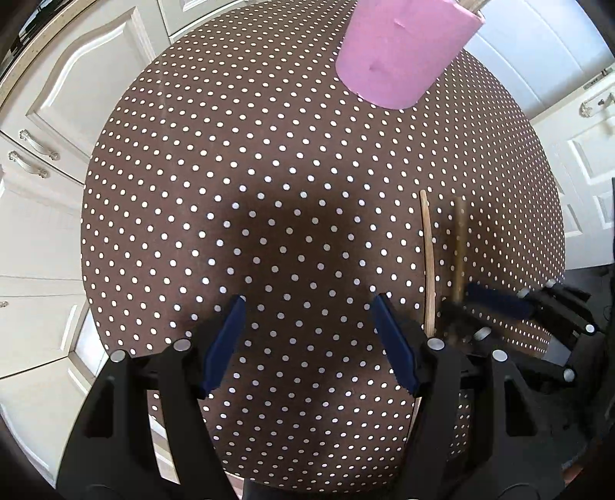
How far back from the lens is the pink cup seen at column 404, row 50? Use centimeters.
Roughly 10.5 centimeters.
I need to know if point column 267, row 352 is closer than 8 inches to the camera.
yes
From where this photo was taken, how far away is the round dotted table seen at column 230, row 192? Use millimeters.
That's 133 millimeters.
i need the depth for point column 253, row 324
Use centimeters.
12.5 centimeters or so.
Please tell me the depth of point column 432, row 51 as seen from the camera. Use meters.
0.095 meters.
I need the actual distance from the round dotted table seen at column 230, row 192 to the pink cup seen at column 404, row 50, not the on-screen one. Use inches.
5.6 inches or so.
